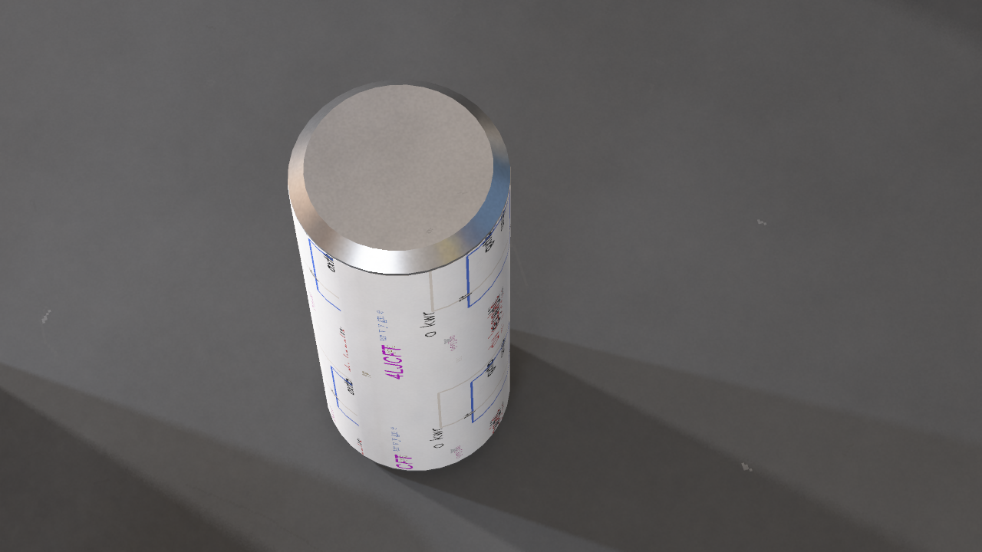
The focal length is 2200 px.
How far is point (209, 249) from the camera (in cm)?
66.1
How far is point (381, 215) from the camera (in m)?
0.514
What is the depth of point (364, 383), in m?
0.575
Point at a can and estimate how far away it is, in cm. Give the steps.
Position in the image: (406, 269)
Edge pixels: (304, 275), (509, 275)
Size in the image = 509 − 304 = 205 px
Real size ≈ 5.2 cm
Distance from the camera = focal length × real size ÷ size in the image = 2200 × 5.2 ÷ 205 = 55.8 cm
